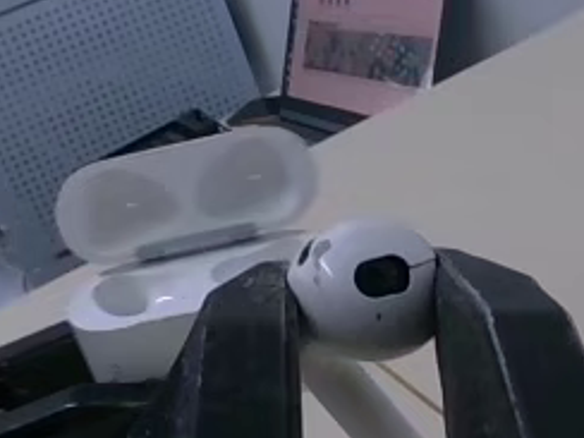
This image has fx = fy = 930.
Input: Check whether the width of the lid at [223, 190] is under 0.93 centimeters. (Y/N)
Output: N
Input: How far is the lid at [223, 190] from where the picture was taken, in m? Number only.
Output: 0.167
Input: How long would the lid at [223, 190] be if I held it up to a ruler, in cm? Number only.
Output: 4.7
